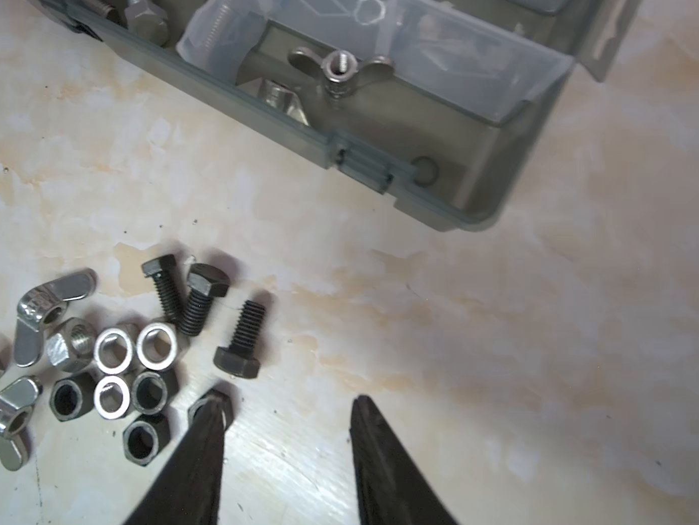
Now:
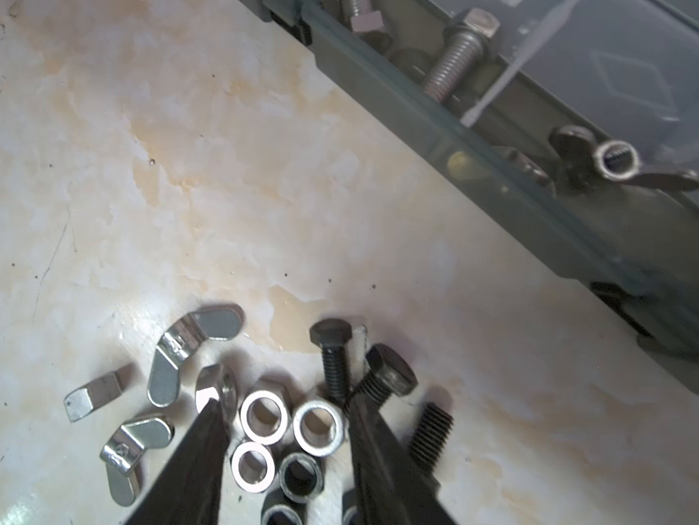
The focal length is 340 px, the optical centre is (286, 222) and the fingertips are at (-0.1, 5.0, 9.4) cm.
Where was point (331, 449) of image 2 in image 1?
[170, 361]
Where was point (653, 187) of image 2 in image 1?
[374, 79]
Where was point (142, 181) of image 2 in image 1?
[0, 188]
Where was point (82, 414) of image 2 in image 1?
out of view
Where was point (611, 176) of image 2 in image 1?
[337, 79]
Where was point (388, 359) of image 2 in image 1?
[197, 270]
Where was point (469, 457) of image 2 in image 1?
[290, 338]
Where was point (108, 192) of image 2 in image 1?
out of view
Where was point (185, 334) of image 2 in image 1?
[38, 300]
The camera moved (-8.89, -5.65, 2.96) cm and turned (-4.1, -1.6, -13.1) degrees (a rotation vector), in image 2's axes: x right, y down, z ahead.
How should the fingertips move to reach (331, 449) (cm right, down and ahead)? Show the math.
Match in image 1: (170, 361)
Lens distortion: small
Corrected for the turn = (170, 361) rotated by (4.1, 1.6, 13.1) degrees = (158, 305)
Shift in x = 158 - 331 = -173 px
Pixels from centre = 158 - 286 = -128 px
Depth = (focal length * move right - pixels from centre * move ahead) / shift = (340 * (-8.89) - (-128) * 2.96) / (-173) = (-3022.6 - (-378.88)) / (-173) = -2643.72 / (-173) = 15.3 cm
Right of the camera ≈ 2.1 cm
Down from the camera ≈ 9.6 cm
From the fingertips = (right, down, depth) - fingertips = (2.1, 9.6, 15.3) - (-0.1, 5.0, 9.4) = (2.2, 4.6, 5.9) cm
Between the fingers? no
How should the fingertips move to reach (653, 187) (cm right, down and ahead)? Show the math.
Match in image 1: (374, 79)
Lens distortion: small
Corrected for the turn = (374, 79) rotated by (4.1, 1.6, 13.1) degrees = (421, 74)
Shift in x = 421 - 653 = -232 px
Pixels from centre = 421 - 286 = 135 px
Depth = (focal length * move right - pixels from centre * move ahead) / shift = (340 * (-8.89) - 135 * 2.96) / (-232) = (-3022.6 - 399.6) / (-232) = -3422.2 / (-232) = 14.8 cm
Right of the camera ≈ 16.1 cm
Down from the camera ≈ -1.4 cm
From the fingertips = (right, down, depth) - fingertips = (16.1, -1.4, 14.8) - (-0.1, 5.0, 9.4) = (16.2, -6.4, 5.4) cm
Between the fingers? no
